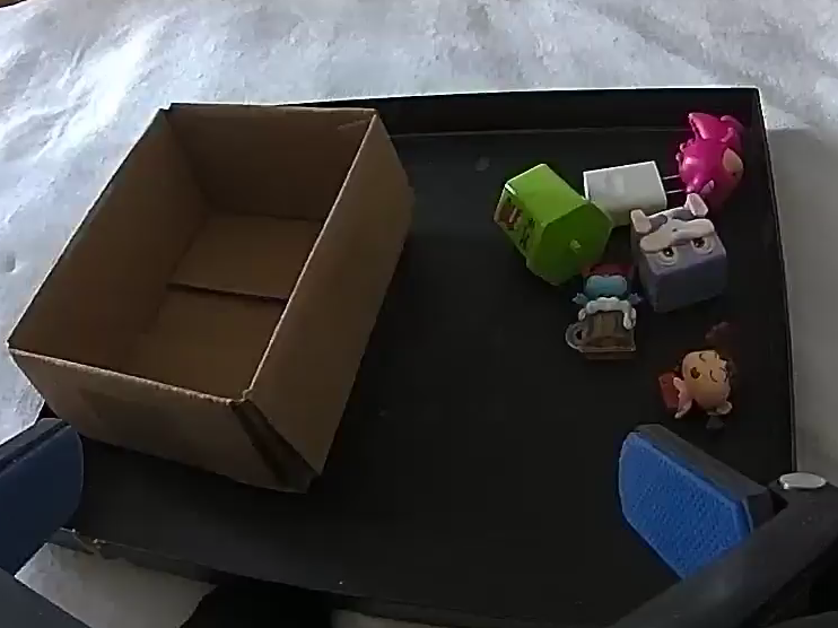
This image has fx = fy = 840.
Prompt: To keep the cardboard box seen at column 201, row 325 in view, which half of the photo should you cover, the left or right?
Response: Right.

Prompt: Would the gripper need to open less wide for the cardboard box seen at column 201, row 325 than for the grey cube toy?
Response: No.

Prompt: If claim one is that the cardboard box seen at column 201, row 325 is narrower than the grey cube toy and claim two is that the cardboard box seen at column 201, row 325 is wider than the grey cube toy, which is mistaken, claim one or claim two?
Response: Claim one.

